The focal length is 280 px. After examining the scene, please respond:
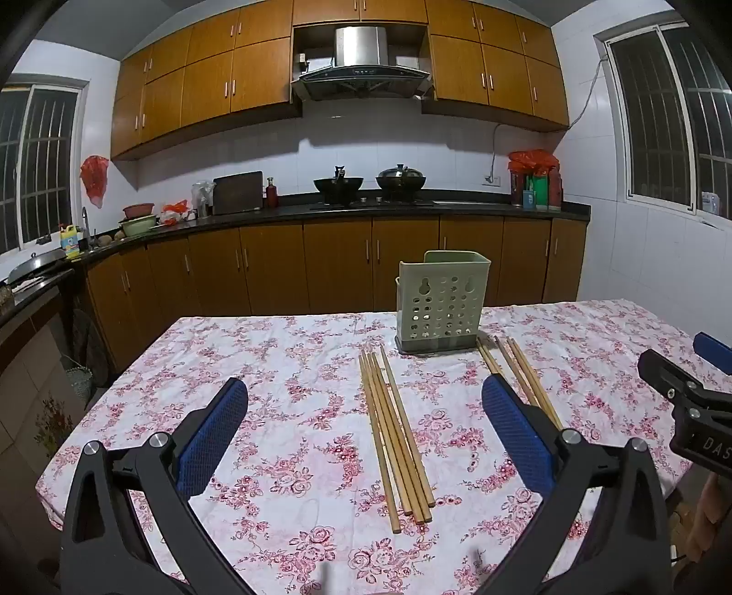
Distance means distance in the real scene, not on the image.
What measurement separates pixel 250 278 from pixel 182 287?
52.5 cm

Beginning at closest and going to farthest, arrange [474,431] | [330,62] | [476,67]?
[474,431]
[476,67]
[330,62]

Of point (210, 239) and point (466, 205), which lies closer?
point (210, 239)

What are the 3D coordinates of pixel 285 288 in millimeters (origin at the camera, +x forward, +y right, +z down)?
(1617, -470, -54)

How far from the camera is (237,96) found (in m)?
1.345

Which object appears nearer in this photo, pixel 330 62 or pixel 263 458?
pixel 263 458

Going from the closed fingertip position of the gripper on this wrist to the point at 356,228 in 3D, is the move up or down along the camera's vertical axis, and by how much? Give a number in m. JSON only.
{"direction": "up", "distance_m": 0.407}

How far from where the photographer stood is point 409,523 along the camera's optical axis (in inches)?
6.85

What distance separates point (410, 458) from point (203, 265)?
1.703 meters

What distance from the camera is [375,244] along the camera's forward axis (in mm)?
1543

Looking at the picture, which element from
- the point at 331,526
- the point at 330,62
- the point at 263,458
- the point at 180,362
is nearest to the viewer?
the point at 331,526

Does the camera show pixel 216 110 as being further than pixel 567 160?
No

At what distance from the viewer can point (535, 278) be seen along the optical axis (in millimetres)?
1644

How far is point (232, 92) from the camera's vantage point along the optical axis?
1329mm

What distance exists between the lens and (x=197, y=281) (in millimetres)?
1575

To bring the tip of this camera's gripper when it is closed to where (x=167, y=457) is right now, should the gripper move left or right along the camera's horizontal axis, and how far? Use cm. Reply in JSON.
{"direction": "left", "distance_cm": 6.0}

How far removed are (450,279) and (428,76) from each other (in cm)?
165.0

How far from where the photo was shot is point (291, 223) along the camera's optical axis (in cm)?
148.2

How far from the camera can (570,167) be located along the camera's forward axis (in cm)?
158.0

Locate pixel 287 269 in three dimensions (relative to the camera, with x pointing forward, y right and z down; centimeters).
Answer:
(157.6, -44.8, -16.0)

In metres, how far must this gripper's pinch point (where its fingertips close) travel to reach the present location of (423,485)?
0.163

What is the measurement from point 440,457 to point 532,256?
1.737m

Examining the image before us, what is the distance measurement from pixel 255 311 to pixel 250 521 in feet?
5.278

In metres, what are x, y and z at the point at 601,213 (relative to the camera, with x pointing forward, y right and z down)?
(1.353, 1.604, -0.565)

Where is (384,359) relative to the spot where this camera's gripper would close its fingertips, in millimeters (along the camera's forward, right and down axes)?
(278, 28, 57)

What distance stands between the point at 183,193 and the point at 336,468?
244.0 centimetres

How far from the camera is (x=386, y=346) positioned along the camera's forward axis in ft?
1.465
